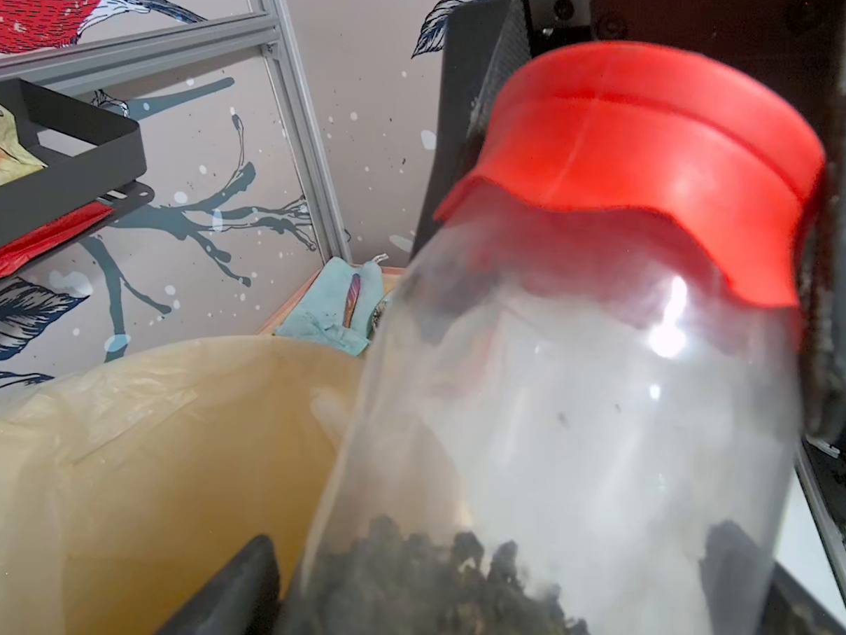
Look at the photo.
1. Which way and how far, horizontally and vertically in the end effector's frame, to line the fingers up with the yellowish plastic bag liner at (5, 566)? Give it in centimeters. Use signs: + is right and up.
(-23.7, -13.4)
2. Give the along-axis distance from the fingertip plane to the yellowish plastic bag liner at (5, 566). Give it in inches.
3.4
